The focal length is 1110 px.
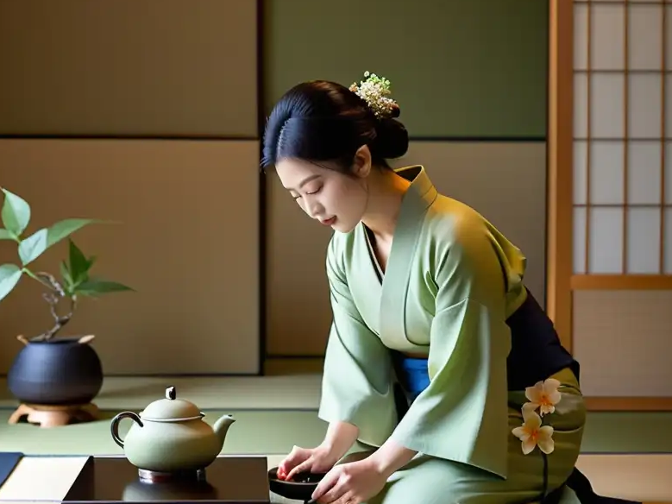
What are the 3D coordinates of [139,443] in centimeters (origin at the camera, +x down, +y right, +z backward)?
(42, -44, -245)

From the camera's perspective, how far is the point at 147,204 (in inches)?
187

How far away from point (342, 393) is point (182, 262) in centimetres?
229

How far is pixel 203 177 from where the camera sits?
474 cm

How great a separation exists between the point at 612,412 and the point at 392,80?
170 centimetres

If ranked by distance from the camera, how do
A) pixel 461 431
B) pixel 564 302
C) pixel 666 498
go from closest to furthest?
pixel 461 431 < pixel 666 498 < pixel 564 302

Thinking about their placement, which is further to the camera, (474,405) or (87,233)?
(87,233)

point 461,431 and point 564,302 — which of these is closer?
point 461,431

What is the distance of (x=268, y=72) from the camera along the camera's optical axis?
4.84 m

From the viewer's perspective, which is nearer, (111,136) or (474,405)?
(474,405)

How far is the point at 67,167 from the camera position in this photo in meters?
4.70

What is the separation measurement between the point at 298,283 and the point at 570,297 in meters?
1.31

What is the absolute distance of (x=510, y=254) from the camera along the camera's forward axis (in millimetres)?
2530

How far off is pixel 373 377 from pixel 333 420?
0.46 ft

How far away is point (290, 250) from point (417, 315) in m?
2.57

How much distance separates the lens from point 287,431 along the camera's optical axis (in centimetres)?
366

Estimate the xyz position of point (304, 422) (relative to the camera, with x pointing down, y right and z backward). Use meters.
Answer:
(0.59, -0.11, -3.82)

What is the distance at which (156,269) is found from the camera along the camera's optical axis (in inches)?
188

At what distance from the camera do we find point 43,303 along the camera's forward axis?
4.73 meters

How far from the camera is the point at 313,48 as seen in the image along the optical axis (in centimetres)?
483

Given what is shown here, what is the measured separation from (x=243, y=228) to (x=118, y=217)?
53 cm

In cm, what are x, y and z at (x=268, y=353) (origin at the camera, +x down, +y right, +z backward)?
(46, -31, -504)

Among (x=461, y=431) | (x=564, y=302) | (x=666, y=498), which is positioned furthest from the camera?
(x=564, y=302)
